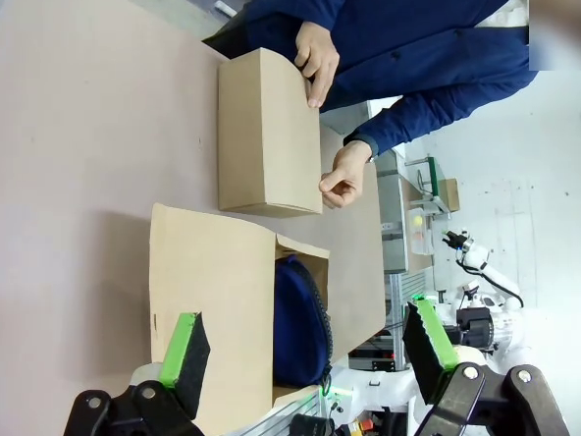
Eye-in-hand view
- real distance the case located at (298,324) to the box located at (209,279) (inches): 9.1
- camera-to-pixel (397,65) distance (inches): 26.1
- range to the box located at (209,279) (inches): 14.5
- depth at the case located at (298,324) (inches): 21.7
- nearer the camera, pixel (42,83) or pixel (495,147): pixel (42,83)
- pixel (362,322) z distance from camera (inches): 38.4
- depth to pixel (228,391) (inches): 14.2
